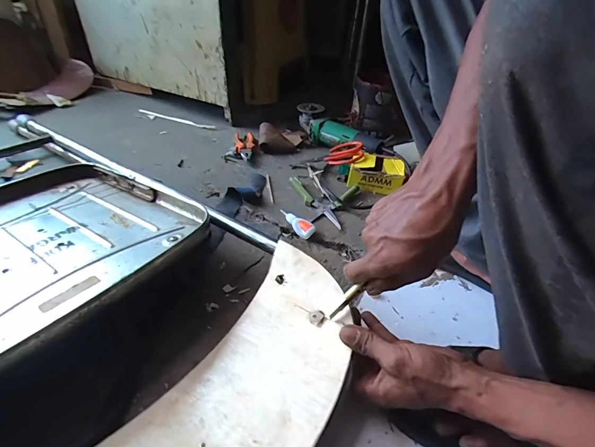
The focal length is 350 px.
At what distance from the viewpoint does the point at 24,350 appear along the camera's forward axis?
0.316m

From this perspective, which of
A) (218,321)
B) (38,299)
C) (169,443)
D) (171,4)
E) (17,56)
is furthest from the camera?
(17,56)

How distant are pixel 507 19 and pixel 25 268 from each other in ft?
1.717

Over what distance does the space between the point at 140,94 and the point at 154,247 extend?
82.2 cm

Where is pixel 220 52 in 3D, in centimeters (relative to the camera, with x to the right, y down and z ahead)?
(-19.3, -42.8, 87.3)

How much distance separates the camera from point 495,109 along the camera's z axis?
18.0 cm

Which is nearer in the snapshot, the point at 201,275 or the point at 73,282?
the point at 73,282

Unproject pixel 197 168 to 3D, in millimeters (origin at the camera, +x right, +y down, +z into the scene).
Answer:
(-225, -124, 781)

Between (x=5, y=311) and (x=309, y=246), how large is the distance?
41.2 cm

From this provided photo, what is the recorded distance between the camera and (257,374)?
371 millimetres

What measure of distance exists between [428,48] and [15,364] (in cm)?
53.2

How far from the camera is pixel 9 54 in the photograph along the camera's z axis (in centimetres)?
106.8

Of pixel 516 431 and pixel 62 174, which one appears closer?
pixel 516 431

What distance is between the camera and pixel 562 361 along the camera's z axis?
0.281 metres

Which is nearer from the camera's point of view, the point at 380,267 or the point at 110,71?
the point at 380,267

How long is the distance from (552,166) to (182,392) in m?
0.375

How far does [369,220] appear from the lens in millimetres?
351

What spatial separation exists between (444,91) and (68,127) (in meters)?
0.865

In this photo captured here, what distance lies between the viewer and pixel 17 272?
1.379 ft

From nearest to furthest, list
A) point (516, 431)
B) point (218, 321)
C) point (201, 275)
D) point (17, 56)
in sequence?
point (516, 431)
point (218, 321)
point (201, 275)
point (17, 56)

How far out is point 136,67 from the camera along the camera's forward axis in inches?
40.71

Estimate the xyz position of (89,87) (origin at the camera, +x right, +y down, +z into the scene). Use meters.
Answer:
(-0.648, -0.422, 1.085)

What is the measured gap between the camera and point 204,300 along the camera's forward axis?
0.490 m
